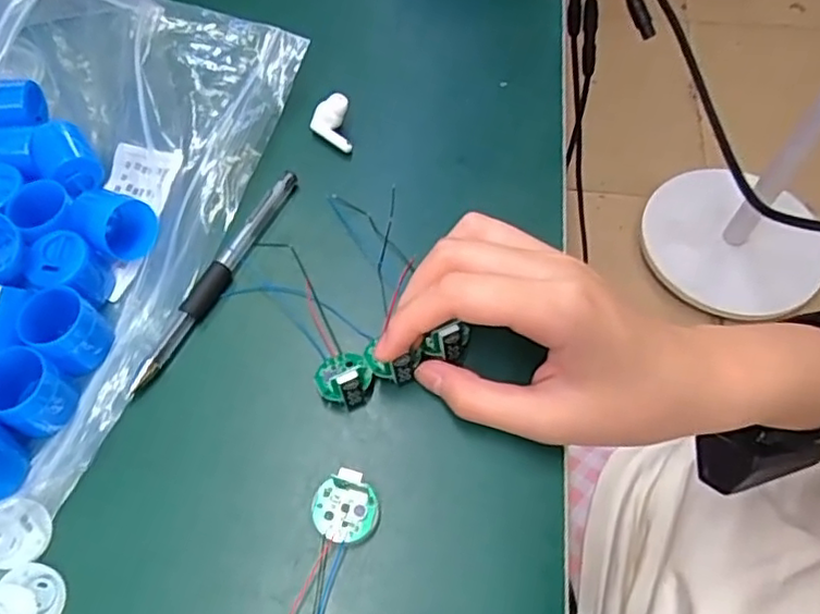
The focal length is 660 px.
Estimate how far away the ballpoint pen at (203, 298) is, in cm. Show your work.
Edges: (296, 175), (129, 394)
True span across the view ≈ 13.1 cm
Span in the image = √((296 − 129)² + (394 − 175)²) = 275 px
Depth = focal length × true span ÷ span in the image = 660 × 13.1 ÷ 275 = 31.4 cm
